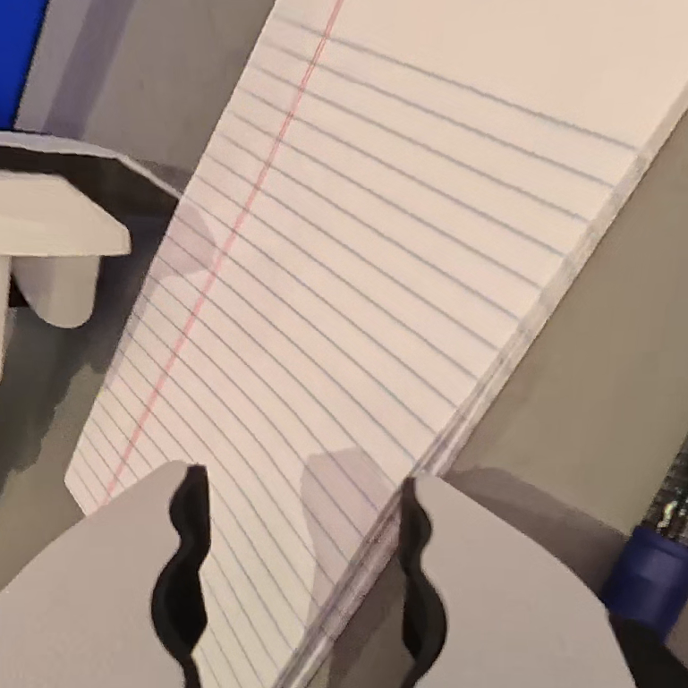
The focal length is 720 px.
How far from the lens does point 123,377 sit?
25.1cm

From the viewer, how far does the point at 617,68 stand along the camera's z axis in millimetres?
149

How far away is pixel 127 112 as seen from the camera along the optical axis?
0.295 meters

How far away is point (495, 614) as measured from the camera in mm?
87

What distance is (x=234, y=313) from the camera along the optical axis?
0.702 ft

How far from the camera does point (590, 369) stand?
0.442ft

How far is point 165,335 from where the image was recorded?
23.7 cm

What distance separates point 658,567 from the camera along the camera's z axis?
0.105m
